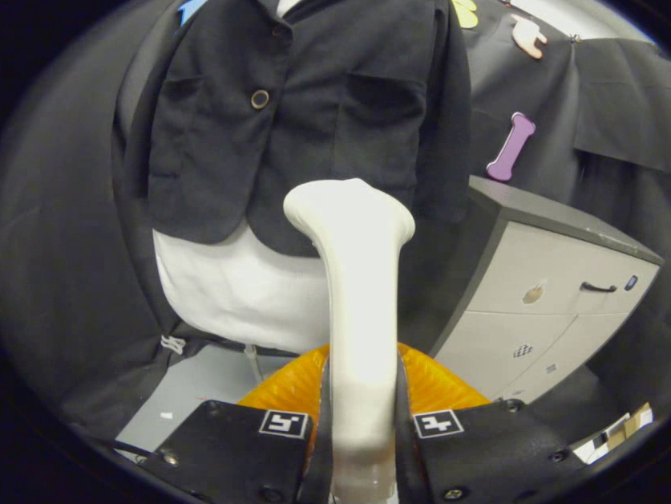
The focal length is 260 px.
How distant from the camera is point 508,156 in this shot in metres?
0.70

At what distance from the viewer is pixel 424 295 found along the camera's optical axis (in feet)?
1.27

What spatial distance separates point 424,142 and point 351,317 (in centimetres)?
26.6

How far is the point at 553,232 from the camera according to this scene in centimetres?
23.0

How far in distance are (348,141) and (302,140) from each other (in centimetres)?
4.8

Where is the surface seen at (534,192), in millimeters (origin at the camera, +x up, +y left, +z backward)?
(259, -750, -743)

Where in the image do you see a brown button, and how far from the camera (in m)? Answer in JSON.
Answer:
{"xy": [259, 98], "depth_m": 0.224}

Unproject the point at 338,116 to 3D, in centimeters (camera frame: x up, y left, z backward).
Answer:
(16.1, 0.1, -23.5)

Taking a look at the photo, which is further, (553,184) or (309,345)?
(553,184)

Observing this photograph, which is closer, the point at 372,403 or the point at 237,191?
the point at 372,403

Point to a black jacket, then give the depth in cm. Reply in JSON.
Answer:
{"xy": [304, 103], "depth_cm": 22.8}

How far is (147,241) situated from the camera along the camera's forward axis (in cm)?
78.9

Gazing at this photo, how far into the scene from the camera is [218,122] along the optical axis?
9.26 inches

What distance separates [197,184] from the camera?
0.839ft

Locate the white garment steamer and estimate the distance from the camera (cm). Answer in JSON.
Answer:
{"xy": [356, 303], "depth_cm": 12.7}

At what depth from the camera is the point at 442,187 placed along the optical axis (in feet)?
0.95

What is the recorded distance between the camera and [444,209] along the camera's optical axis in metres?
0.30

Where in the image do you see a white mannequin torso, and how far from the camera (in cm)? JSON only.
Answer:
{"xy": [233, 290], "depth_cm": 30.1}

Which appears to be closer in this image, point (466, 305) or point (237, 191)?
point (237, 191)

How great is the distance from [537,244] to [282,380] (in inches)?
12.20

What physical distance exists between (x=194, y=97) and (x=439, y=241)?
0.40 metres
